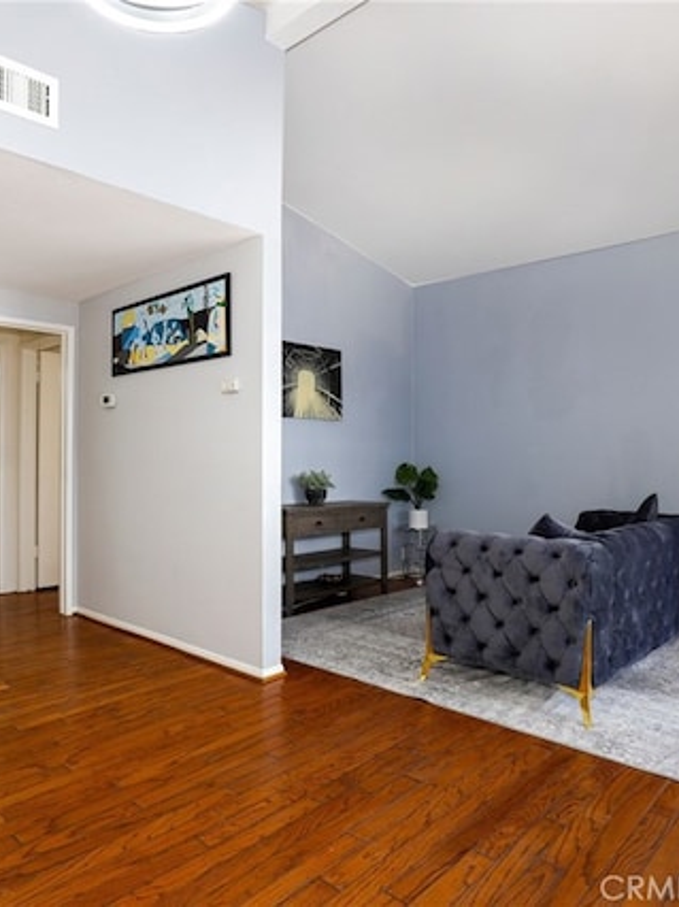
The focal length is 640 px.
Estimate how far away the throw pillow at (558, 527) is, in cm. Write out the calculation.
Edge pixels: (538, 517), (584, 539)
Real span ≈ 26.6 cm
Span in pixels = √((584 - 538)² + (539 - 517)²) = 51 px
Distance from the camera = focal length × real span / span in pixels = 640 × 26.6 / 51 = 333.8 cm
